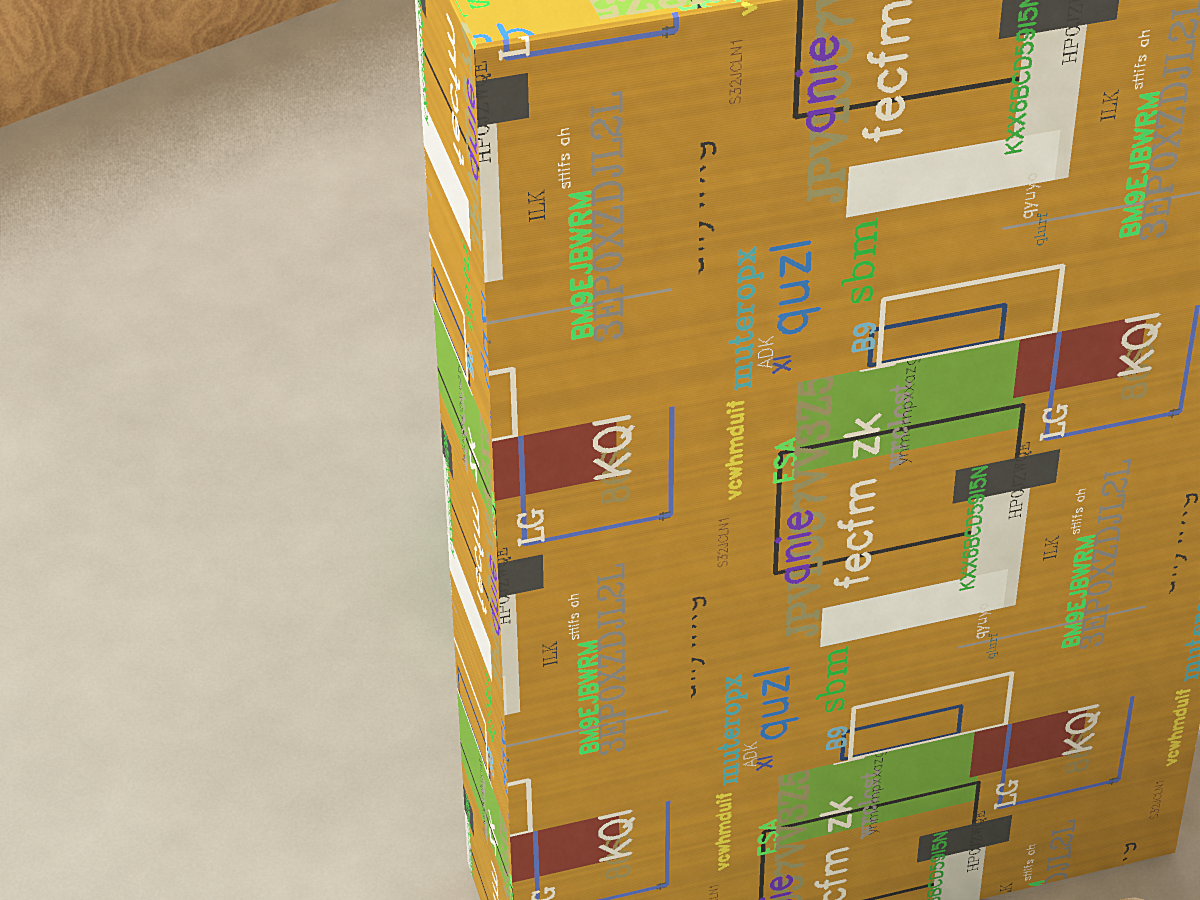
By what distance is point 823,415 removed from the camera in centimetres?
63.4

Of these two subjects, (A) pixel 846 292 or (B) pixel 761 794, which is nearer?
(A) pixel 846 292

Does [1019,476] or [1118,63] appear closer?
[1118,63]

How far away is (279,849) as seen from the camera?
2.585 ft

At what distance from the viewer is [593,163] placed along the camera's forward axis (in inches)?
22.42

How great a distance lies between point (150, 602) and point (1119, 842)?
0.319 m

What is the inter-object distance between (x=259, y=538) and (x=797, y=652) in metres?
0.268

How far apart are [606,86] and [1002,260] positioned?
0.378 ft

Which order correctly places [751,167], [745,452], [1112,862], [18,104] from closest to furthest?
[751,167] < [745,452] < [1112,862] < [18,104]

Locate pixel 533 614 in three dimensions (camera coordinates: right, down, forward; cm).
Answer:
(-1.6, 4.0, 64.7)

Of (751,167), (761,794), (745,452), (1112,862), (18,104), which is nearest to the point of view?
(751,167)

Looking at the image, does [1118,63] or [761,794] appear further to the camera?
[761,794]

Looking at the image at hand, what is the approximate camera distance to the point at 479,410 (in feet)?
2.027

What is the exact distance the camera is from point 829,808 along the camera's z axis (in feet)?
2.378

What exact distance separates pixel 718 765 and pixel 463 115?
21.2 centimetres

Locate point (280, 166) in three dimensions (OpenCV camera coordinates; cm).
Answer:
(-12.7, -11.3, 106.5)

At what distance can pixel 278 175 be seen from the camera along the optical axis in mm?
1060

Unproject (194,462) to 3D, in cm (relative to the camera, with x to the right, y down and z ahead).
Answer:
(-14.0, 0.4, 92.5)

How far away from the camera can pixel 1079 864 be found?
0.773 metres

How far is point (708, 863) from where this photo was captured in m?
0.725

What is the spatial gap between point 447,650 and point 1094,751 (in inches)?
8.52

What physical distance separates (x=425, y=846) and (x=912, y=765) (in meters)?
0.154

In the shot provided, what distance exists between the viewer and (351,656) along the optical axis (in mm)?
850
